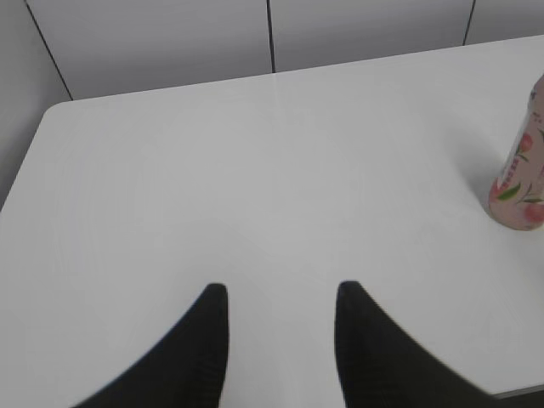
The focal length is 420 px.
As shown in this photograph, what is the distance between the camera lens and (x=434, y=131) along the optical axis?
0.58 m

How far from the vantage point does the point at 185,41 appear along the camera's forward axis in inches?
28.54

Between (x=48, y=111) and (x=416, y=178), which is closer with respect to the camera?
(x=416, y=178)

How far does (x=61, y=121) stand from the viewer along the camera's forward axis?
2.211ft

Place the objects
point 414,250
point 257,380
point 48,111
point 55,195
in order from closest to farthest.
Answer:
1. point 257,380
2. point 414,250
3. point 55,195
4. point 48,111

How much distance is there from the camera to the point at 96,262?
459 millimetres

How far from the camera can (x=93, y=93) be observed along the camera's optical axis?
769 mm

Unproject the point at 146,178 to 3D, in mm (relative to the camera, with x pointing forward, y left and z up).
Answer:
(556, 166, 16)

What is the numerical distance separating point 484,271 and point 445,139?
21.2cm

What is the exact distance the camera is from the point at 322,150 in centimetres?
56.6

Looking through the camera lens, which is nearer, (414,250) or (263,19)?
(414,250)

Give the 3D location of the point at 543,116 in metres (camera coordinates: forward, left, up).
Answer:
(0.370, -0.238, 0.065)

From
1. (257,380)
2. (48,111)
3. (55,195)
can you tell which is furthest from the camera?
(48,111)

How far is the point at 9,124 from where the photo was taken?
599 millimetres

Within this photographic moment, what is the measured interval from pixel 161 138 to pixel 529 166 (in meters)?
0.47

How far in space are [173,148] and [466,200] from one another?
1.272ft

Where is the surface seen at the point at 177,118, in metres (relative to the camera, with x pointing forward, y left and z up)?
(0.655, 0.148, 0.112)

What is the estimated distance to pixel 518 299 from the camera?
0.39 meters

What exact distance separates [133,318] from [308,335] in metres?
0.17

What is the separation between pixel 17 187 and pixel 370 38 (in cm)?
62.1

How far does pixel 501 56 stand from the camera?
28.04 inches

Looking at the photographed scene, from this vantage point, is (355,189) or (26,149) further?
(26,149)

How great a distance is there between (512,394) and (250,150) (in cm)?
39.7
